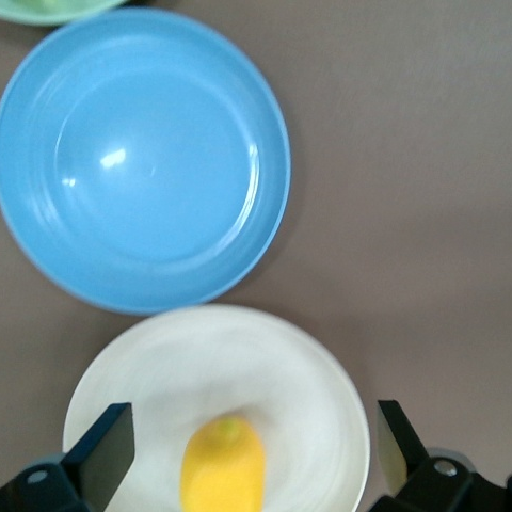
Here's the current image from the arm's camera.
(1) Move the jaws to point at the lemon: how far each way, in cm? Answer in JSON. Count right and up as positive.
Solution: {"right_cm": -3, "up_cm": -9}
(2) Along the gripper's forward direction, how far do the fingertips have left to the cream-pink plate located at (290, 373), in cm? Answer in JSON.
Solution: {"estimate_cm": 14}
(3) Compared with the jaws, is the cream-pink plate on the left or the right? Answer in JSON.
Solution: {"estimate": "right"}
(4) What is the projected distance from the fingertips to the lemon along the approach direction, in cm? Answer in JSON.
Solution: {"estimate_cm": 9}
